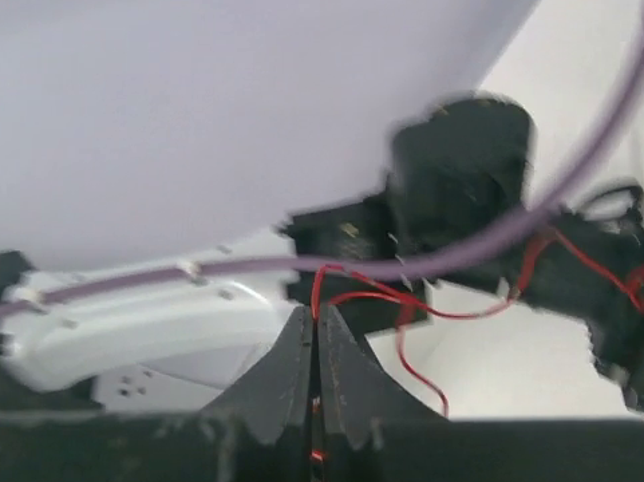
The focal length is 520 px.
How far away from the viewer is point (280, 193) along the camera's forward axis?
2.443ft

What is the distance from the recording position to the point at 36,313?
0.970ft

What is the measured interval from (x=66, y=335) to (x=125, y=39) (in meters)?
0.39

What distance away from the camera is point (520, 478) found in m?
0.03

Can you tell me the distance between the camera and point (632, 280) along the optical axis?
265mm

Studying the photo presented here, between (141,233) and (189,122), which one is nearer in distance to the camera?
(189,122)

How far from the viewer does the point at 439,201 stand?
0.26 m

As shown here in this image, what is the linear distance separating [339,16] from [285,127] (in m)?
0.15

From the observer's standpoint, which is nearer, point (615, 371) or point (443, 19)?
point (615, 371)

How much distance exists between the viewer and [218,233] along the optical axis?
2.452 feet

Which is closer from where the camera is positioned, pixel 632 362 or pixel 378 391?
pixel 378 391

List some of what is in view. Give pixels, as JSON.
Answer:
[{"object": "thin red cable", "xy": [454, 316]}]

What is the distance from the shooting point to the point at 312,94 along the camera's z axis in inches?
26.69

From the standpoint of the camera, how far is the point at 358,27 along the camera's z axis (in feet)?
2.13

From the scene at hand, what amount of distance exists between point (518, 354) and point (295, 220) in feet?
0.95

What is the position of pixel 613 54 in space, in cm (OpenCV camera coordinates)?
(28.8, -18.4, 51.5)

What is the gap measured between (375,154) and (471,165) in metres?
0.52

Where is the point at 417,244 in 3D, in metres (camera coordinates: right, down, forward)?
(0.051, 0.002, 0.284)
